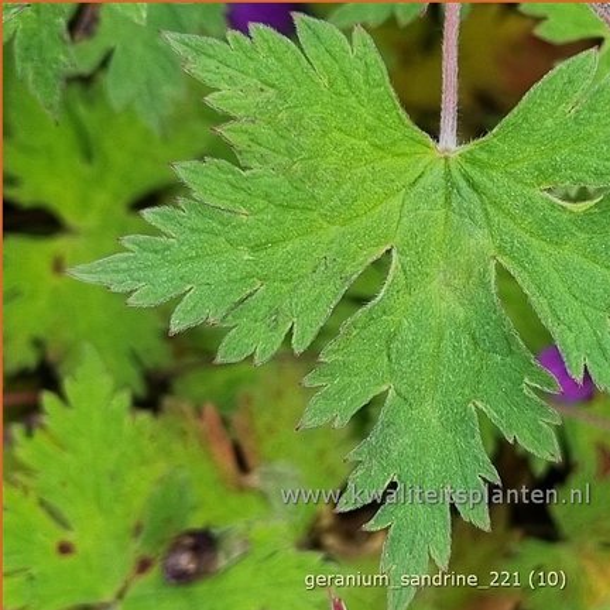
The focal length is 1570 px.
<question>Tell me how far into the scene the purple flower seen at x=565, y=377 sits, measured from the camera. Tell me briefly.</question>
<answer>24.1 centimetres.</answer>
